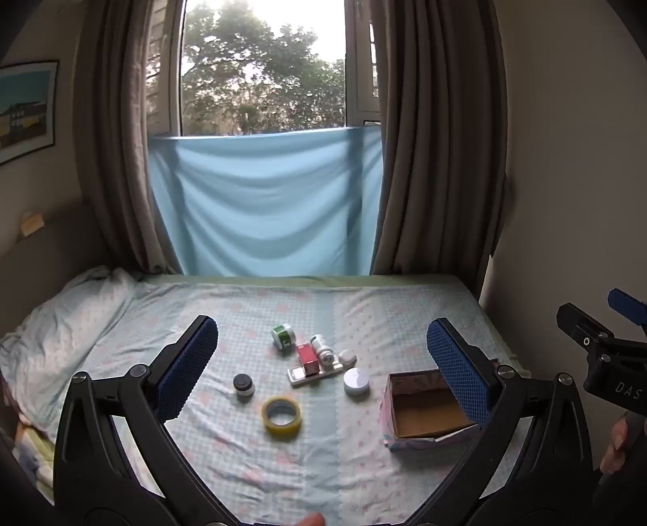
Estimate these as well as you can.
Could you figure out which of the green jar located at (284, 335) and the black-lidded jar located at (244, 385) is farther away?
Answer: the green jar
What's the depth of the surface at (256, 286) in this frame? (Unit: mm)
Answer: 1003mm
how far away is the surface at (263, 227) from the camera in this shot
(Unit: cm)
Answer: 123.3cm
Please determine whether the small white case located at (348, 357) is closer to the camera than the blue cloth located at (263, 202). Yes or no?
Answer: yes
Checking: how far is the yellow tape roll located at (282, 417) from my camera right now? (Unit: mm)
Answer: 520mm
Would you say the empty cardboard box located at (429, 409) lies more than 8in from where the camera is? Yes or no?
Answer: yes
